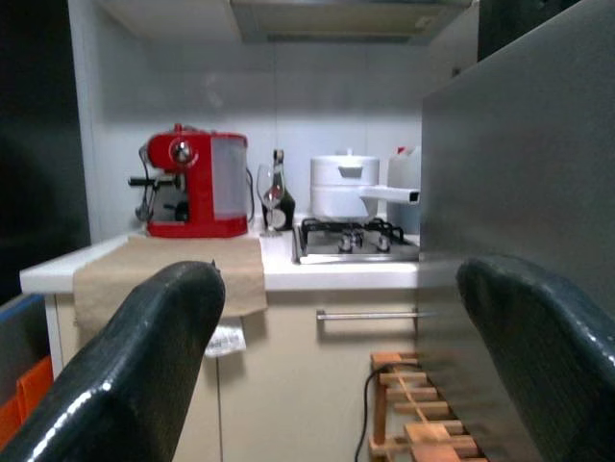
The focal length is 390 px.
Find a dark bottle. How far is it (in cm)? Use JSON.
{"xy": [282, 216], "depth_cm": 104.5}
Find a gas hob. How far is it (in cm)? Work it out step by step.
Location: (333, 244)
Edge pixels: (294, 241), (405, 241)
Span in the image = 405 - 294 = 111 px
Physical span ~ 25.0 cm
Depth = focal length * physical span / span in the image = 390 * 25.0 / 111 = 87.8 cm
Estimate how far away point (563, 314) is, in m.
0.066
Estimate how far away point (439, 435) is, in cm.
48.2
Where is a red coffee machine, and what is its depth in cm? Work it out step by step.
Location: (202, 163)
Edge pixels: (129, 180), (245, 180)
Span in the image = 245 - 129 = 116 px
Physical span ~ 29.9 cm
Depth = focal length * physical span / span in the image = 390 * 29.9 / 116 = 100.5 cm
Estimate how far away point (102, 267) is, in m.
0.672
